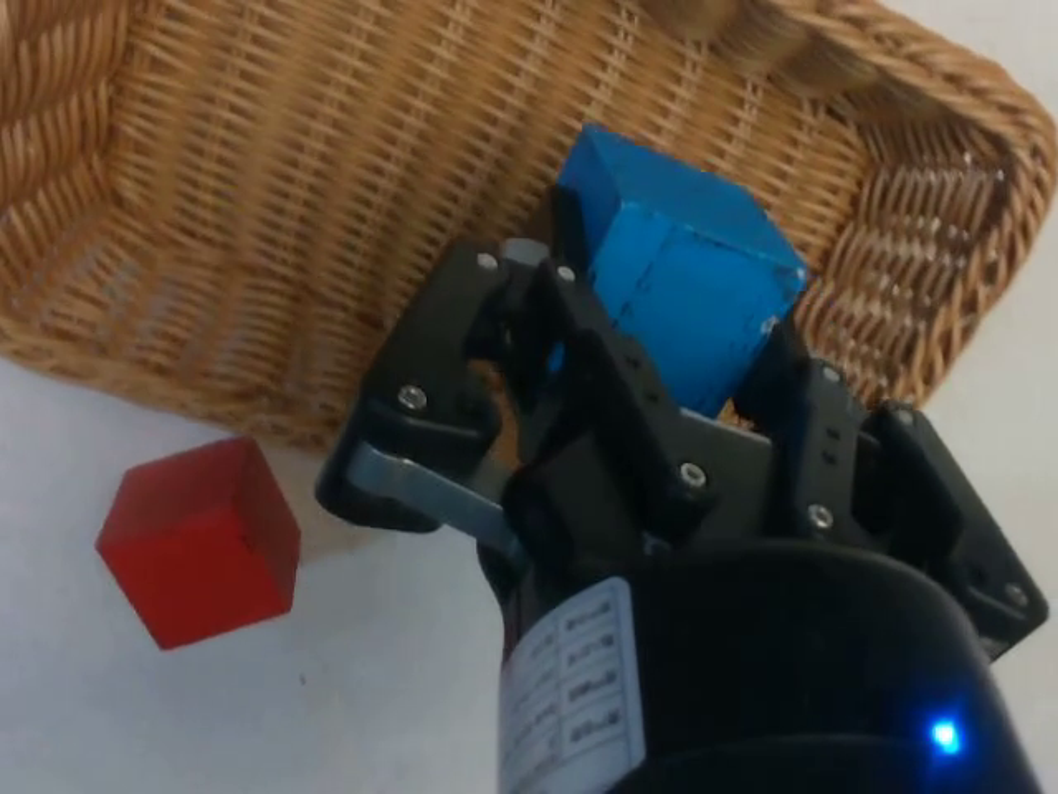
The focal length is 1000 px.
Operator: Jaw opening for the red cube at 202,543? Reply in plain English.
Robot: Somewhere near 6.9 centimetres.
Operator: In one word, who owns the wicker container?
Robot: Unknown
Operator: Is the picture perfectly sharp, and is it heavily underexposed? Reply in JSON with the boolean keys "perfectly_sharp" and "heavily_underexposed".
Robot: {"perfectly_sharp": false, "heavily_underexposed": false}
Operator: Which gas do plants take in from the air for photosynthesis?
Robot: Plants take in carbon dioxide for photosynthesis.
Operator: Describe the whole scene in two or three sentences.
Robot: A black robotic gripper holds a blue block over a woven wicker basket. A red cube sits on the white surface outside the basket. The gripper has a pale printed label and a glowing blue light on its body.
